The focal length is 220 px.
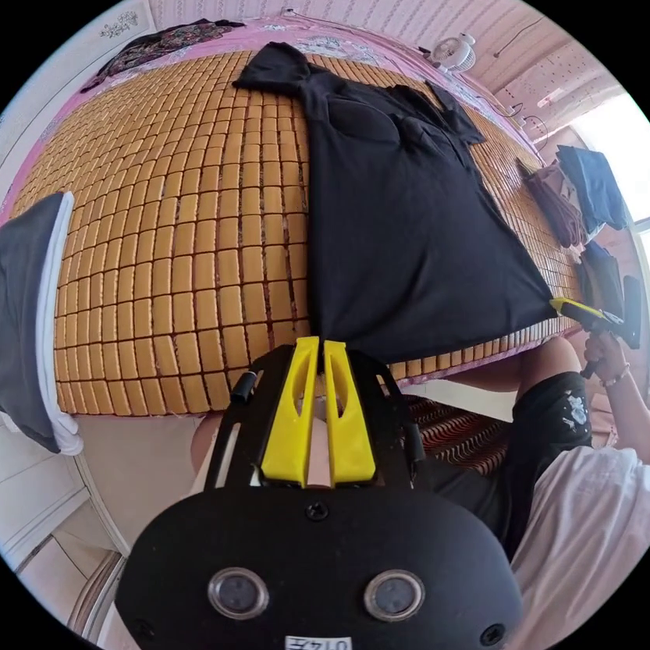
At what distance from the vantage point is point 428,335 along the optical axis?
23.1 centimetres

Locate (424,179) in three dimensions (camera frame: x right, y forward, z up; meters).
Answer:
(0.144, 0.264, 0.215)

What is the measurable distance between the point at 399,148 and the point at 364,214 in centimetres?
16.4

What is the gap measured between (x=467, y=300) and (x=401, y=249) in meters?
0.11

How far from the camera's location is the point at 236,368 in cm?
19.0

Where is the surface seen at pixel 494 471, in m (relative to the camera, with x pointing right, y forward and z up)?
(0.292, 0.252, -0.245)

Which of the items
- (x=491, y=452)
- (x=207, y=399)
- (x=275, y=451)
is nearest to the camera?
(x=275, y=451)

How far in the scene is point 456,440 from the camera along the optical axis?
0.35m

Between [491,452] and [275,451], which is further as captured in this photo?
[491,452]

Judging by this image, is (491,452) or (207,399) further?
(491,452)

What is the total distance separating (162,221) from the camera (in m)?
0.18

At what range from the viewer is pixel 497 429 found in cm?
34.1

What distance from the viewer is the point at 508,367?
0.43m

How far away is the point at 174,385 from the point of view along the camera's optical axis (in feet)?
0.57

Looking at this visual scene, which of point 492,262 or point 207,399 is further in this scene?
point 492,262

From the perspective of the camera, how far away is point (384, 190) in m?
0.24

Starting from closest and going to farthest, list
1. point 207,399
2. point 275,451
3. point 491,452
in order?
point 275,451, point 207,399, point 491,452

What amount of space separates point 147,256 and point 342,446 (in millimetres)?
247

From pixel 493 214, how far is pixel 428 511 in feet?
1.49

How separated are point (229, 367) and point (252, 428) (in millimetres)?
133

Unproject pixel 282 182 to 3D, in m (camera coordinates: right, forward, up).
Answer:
(-0.048, 0.221, 0.165)

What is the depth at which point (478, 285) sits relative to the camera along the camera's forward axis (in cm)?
25.9

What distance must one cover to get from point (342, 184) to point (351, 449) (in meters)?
0.26
